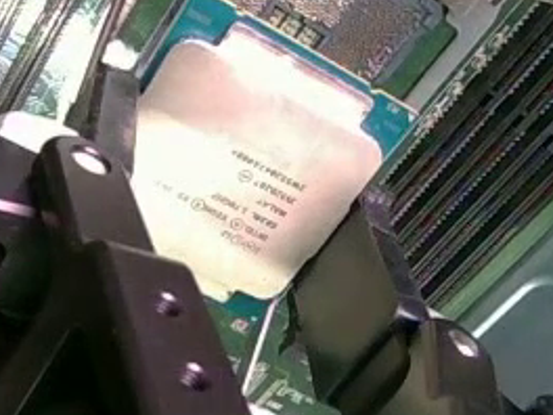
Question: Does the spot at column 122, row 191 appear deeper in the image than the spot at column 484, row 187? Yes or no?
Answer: No

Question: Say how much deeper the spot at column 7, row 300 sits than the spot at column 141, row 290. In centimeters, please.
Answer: 2.2cm

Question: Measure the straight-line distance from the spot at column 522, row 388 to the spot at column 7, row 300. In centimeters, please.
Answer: 14.8cm

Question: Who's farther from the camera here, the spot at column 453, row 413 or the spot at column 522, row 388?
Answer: The spot at column 522, row 388

